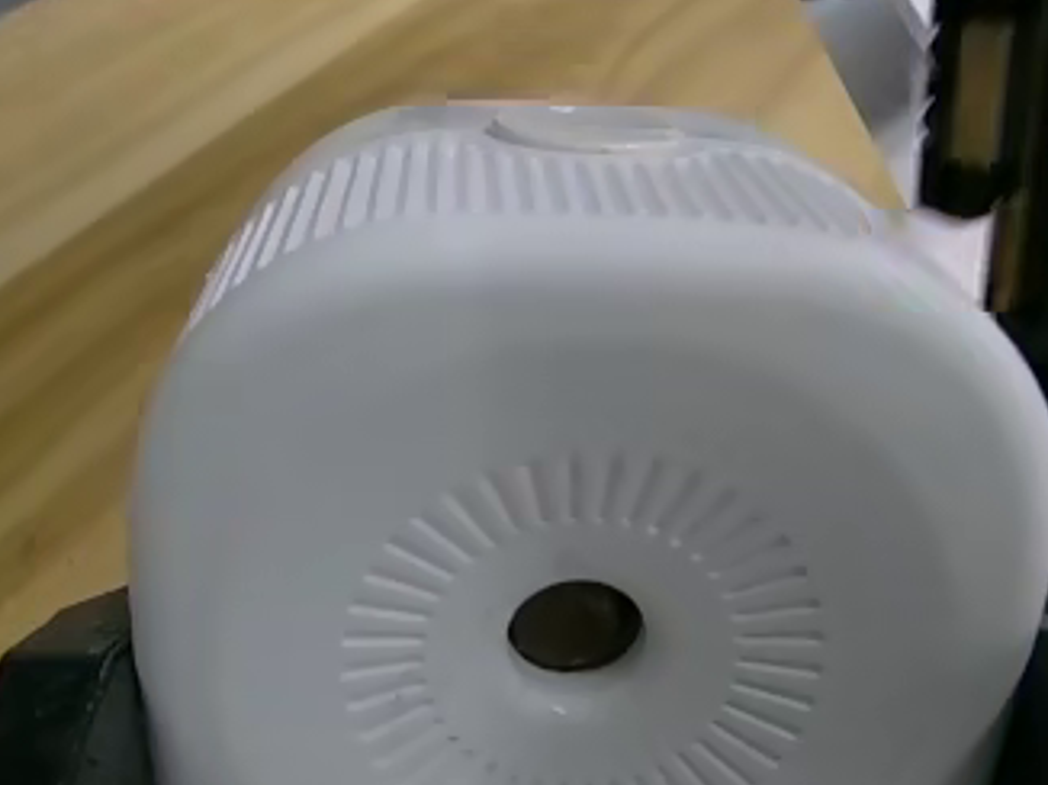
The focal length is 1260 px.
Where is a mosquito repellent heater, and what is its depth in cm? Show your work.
Location: (599, 506)
Edge pixels: (143, 443), (999, 722)
Apparent size = sqrt((999 - 143)^2 + (722 - 443)^2) = 900 px
Actual size: about 5.7 cm
Depth = focal length * actual size / apparent size = 1260 * 5.7 / 900 = 8.0 cm
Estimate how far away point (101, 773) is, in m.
0.076
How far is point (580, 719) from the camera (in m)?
0.081
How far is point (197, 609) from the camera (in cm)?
7.6
